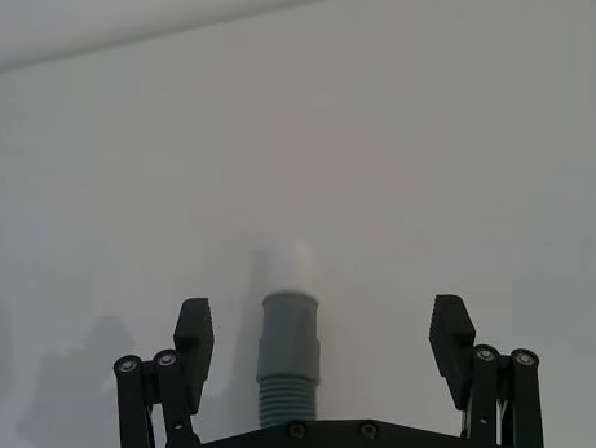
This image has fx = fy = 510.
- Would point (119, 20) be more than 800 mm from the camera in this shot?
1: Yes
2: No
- 2
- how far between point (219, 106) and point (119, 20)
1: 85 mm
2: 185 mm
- 1
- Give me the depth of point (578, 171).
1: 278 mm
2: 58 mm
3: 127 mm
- 1
